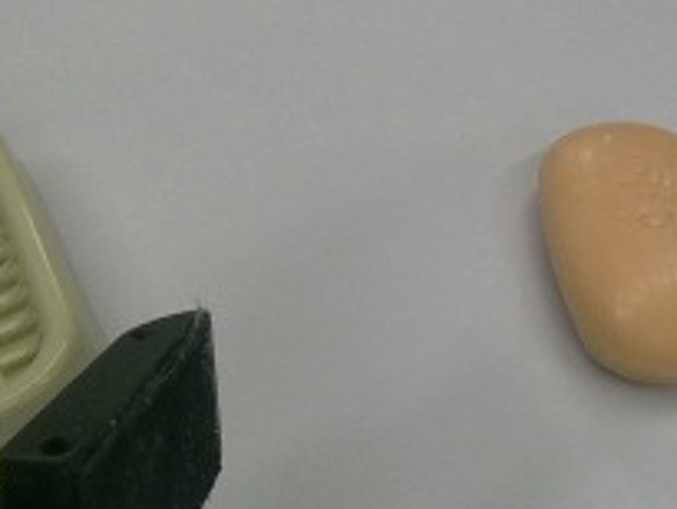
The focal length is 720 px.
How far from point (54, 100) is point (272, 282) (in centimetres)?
12.2

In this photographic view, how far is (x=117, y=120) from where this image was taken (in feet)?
0.890

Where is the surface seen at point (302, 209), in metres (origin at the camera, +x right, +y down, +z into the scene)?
(-0.011, -0.014, 0.238)

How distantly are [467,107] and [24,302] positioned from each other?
0.162 meters

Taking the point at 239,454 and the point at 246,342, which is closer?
the point at 239,454

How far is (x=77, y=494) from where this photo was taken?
66mm

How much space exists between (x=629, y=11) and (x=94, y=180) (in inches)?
8.74

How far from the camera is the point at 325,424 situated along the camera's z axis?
0.189m

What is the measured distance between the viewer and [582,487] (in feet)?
0.566

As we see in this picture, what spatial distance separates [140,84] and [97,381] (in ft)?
0.727

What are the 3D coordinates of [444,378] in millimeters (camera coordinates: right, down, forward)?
(29, 34, 195)

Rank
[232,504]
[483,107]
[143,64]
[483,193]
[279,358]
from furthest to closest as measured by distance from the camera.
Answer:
[143,64] > [483,107] > [483,193] > [279,358] > [232,504]

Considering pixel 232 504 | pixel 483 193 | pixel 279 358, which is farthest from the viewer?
pixel 483 193

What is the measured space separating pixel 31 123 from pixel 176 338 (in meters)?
0.210

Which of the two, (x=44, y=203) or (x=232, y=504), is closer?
(x=232, y=504)

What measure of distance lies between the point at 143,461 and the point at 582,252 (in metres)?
0.148

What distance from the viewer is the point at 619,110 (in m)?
0.260

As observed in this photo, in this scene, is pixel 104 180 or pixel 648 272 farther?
pixel 104 180

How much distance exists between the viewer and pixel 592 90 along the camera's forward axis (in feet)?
0.877

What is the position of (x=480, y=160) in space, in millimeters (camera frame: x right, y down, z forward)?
(49, -32, 248)

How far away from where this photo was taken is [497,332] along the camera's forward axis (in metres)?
0.203

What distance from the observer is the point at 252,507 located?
0.580 ft

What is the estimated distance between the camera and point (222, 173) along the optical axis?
9.87 inches
